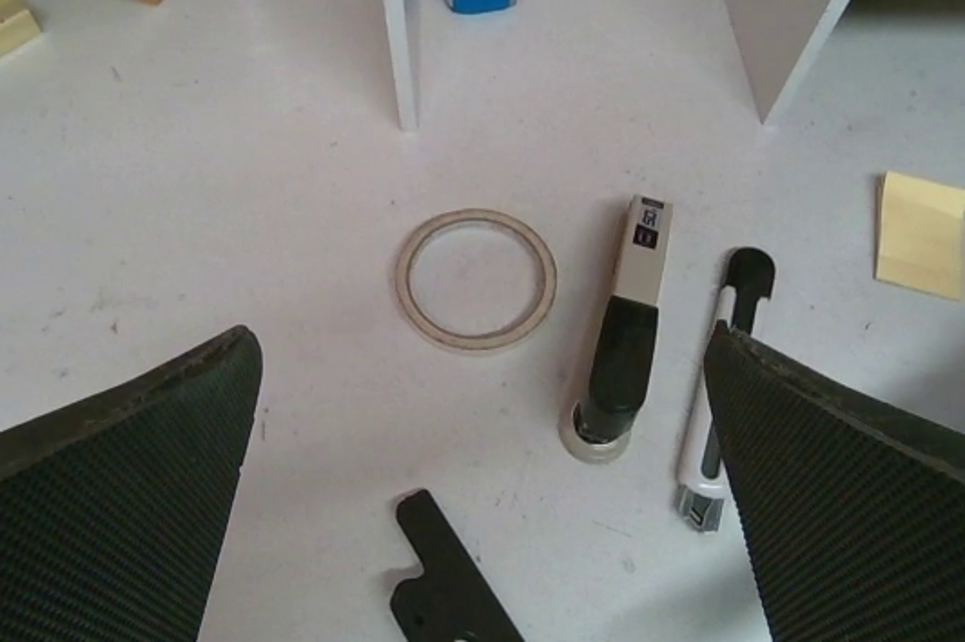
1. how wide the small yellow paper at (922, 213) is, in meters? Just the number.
0.053
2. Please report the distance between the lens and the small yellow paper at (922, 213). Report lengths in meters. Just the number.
0.444
